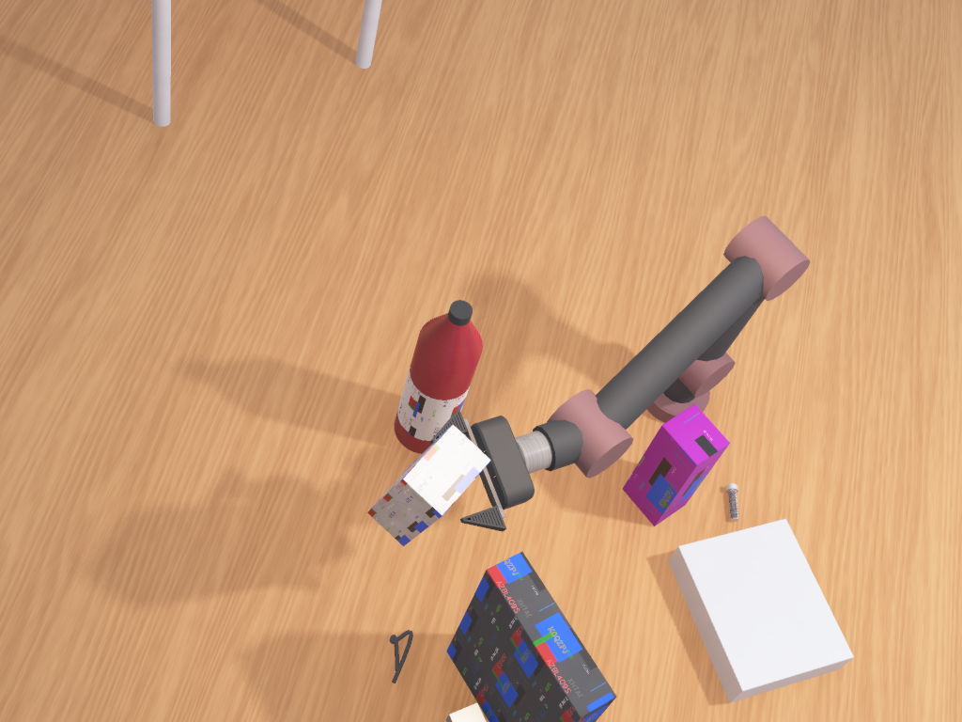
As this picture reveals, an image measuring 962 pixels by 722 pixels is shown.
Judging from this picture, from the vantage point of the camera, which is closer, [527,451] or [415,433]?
[527,451]

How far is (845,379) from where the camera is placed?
2176 mm

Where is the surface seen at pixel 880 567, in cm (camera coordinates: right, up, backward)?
(60.3, -31.1, -199.4)

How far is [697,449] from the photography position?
1.809m

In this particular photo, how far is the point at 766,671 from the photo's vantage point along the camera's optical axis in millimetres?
1808

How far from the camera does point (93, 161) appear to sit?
2.115 meters

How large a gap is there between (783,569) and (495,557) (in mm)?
414

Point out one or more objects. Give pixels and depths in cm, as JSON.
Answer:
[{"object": "bolt", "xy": [733, 503], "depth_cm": 198.7}]

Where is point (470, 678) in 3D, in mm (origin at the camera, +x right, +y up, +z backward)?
(-14, -419, -1746)

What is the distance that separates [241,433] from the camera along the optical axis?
1904mm

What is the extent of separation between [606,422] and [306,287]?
595 mm

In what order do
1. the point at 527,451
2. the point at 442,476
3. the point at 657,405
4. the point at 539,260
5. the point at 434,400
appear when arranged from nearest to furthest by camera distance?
the point at 442,476 → the point at 527,451 → the point at 434,400 → the point at 657,405 → the point at 539,260

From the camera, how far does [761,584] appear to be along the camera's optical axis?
1880mm

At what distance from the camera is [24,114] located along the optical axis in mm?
2139

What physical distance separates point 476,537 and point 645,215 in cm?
70.2

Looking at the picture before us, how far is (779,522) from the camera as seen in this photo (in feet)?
6.371

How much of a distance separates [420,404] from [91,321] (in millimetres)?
518
